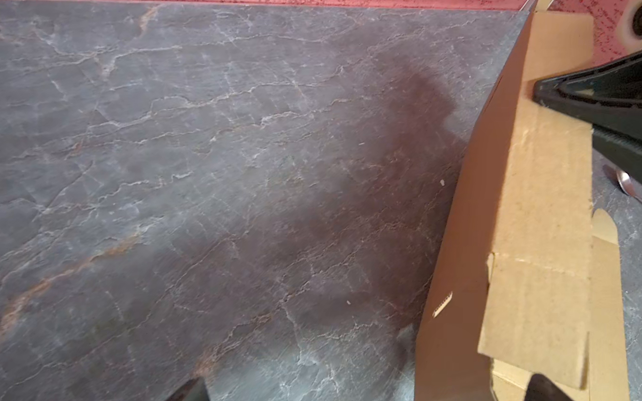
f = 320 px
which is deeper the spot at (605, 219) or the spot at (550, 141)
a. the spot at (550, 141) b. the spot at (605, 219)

b

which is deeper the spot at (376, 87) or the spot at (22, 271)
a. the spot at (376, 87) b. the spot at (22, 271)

a

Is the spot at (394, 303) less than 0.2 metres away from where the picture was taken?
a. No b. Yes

a

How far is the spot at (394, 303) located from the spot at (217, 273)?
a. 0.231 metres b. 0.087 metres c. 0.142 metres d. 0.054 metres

c

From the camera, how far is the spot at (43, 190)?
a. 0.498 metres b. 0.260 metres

b

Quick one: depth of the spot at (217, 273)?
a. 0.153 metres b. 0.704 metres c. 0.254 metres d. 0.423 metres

c

